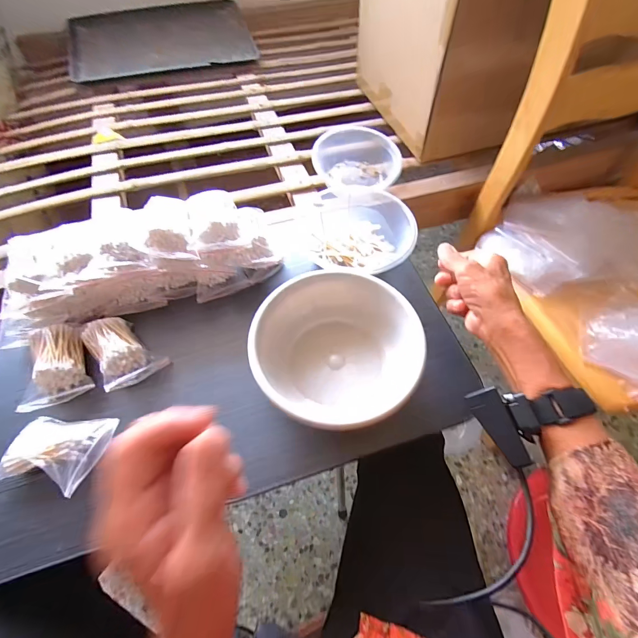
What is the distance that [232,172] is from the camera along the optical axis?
71.1cm

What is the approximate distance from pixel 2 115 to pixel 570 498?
132.7 centimetres

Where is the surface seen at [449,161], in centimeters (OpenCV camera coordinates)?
(28.2, -33.9, 71.1)

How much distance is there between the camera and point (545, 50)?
1.410 feet

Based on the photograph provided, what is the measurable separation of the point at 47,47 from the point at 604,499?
1522 mm

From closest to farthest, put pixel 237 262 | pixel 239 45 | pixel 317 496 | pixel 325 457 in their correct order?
1. pixel 325 457
2. pixel 237 262
3. pixel 317 496
4. pixel 239 45

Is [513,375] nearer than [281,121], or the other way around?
[513,375]

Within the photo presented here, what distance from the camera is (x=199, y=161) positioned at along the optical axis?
29.44 inches

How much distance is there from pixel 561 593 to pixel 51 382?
21.77 inches

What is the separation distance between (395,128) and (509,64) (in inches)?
9.79

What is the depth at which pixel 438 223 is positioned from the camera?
0.648 m

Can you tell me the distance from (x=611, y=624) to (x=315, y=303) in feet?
1.247

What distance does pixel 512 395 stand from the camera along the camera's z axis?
28.6cm

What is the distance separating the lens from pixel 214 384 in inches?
17.21

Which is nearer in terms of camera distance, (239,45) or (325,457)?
(325,457)

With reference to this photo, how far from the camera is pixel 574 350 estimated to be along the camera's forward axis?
0.494 m

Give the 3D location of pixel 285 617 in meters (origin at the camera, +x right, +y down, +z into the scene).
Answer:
(-0.068, 0.606, 0.649)

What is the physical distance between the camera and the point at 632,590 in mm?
210

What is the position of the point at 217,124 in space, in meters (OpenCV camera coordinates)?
(-0.248, -0.478, 0.819)

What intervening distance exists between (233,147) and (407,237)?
52.5 centimetres

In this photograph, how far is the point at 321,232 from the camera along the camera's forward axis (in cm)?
49.4

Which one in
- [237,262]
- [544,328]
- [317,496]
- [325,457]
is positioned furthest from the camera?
[317,496]

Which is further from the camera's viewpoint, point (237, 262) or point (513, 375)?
point (237, 262)
